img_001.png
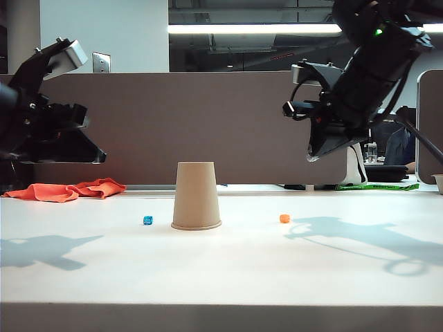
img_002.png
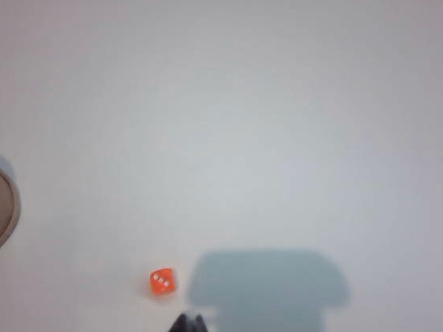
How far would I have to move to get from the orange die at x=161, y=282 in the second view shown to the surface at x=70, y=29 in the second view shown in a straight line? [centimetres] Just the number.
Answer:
21.4
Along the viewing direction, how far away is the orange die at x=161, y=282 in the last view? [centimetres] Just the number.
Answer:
19.4
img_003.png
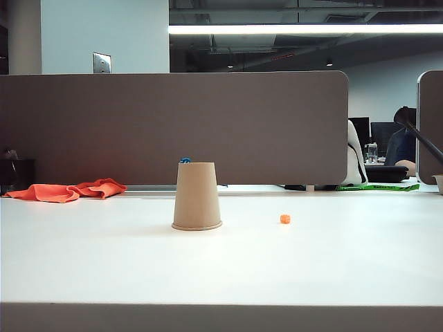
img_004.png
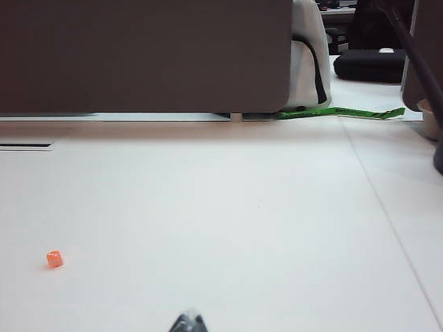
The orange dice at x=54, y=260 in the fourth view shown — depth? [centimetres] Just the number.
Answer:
35.3
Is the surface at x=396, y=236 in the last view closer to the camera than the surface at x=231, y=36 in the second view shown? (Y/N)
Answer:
N
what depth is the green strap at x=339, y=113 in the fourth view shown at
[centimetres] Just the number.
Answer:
72.3
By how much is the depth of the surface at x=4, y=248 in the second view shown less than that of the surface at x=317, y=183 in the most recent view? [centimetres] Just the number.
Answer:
26.3
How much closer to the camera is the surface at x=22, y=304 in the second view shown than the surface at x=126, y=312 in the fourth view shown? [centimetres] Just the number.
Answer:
9.8
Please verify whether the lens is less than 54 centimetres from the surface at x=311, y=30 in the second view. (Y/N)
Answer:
Y
